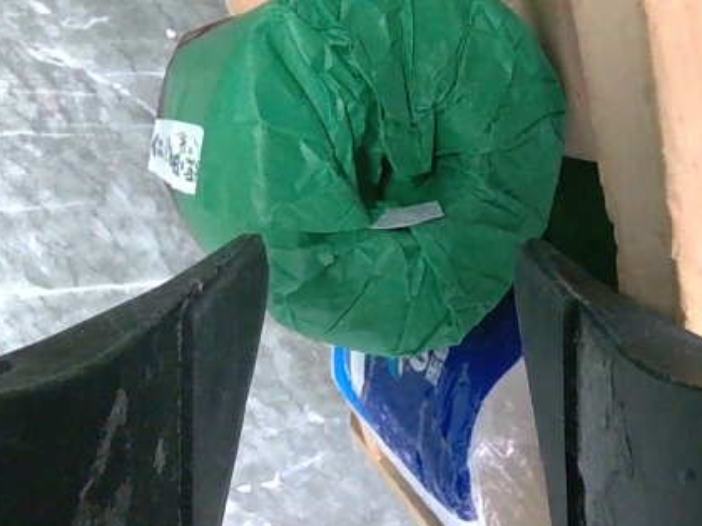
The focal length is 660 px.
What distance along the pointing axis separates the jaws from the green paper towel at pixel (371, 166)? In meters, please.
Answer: 0.028 m.
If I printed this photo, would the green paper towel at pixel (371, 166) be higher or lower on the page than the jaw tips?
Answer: Higher.
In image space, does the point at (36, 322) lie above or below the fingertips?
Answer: Below.
